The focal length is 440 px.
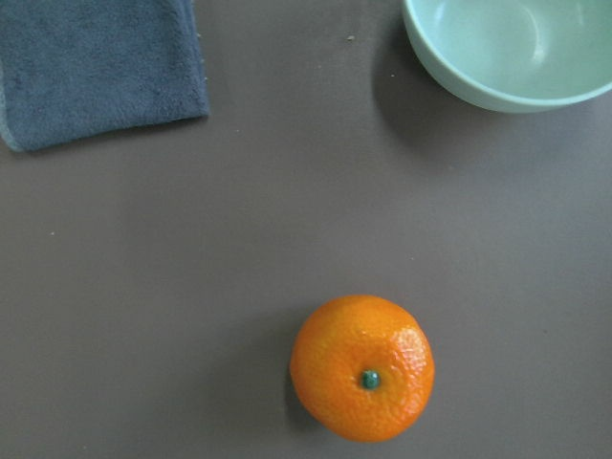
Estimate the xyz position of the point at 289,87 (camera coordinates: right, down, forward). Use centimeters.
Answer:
(-1.1, -8.8, 27.6)

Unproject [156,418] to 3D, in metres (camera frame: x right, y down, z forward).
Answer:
(-0.088, 0.111, 0.257)

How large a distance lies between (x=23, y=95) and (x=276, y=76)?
152 millimetres

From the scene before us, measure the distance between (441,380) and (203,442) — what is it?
0.469ft

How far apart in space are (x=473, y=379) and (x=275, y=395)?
0.12 meters

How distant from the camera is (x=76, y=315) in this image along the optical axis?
263 mm

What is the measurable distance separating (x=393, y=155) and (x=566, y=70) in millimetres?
109

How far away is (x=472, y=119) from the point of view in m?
0.27

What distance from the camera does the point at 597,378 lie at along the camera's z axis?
0.26 metres

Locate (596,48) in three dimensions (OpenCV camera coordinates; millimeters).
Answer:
(162, -101, 246)

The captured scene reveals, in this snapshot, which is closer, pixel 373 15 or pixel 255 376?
pixel 255 376

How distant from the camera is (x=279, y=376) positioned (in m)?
0.26

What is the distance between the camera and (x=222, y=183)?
10.65 inches

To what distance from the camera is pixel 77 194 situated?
0.885ft

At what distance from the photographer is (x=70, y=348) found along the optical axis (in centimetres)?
26.1

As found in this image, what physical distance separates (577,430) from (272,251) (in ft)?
0.68

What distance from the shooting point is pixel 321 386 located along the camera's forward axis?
0.21 metres

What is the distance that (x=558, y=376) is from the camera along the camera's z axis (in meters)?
0.26

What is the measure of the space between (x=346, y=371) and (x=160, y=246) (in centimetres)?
13.5
